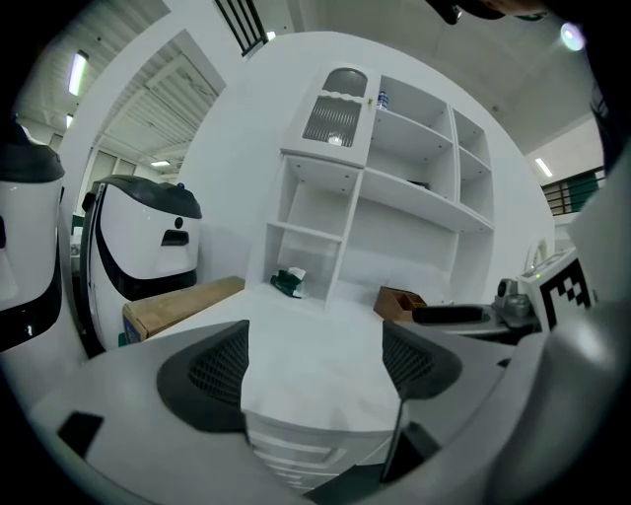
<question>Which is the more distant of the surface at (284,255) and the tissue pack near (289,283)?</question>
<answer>The surface at (284,255) is further.</answer>
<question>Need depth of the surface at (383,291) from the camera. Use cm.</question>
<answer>It's about 58.1 cm away.</answer>
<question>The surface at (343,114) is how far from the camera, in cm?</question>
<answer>About 43.7 cm.</answer>
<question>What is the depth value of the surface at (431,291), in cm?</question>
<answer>It's roughly 69.8 cm from the lens.</answer>
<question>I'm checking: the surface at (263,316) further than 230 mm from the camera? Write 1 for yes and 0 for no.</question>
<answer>1</answer>
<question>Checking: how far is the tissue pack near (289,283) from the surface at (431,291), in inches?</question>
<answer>About 30.0 in, straight-line.</answer>
